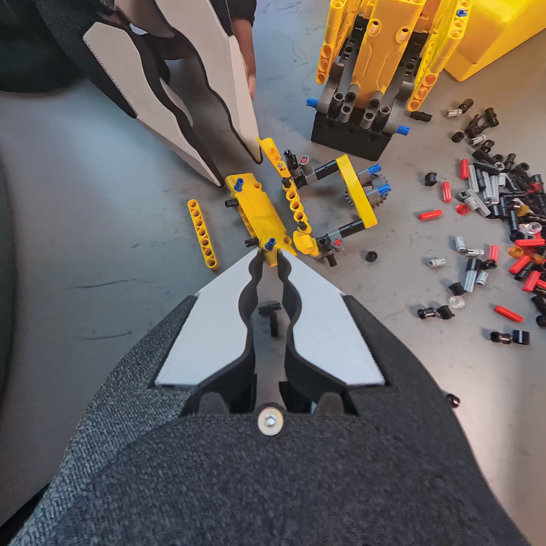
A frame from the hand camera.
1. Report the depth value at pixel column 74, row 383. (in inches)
5.9 inches
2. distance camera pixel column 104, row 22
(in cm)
12.2 centimeters
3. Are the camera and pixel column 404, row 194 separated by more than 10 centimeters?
yep
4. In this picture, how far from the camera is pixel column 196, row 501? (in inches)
1.6 inches
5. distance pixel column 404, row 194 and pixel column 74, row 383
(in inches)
10.6 inches
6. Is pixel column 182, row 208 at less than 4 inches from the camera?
nope
